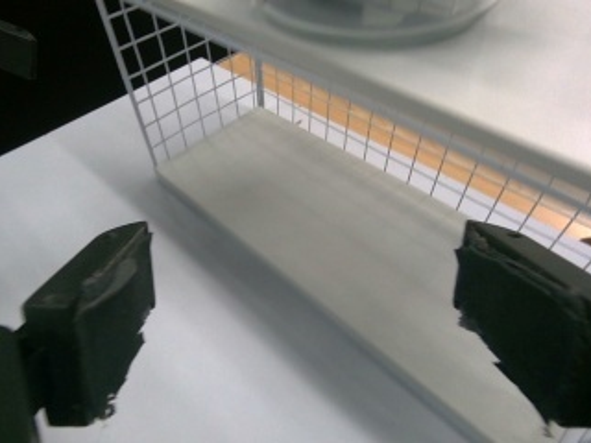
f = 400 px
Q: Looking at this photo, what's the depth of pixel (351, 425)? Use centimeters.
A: 26.1 cm
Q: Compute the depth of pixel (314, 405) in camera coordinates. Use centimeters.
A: 26.9 cm
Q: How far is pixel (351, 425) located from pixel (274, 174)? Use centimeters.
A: 23.3 cm
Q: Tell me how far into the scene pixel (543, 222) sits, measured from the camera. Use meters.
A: 0.368 m
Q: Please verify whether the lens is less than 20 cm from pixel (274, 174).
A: no
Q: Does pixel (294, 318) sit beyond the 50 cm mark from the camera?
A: no
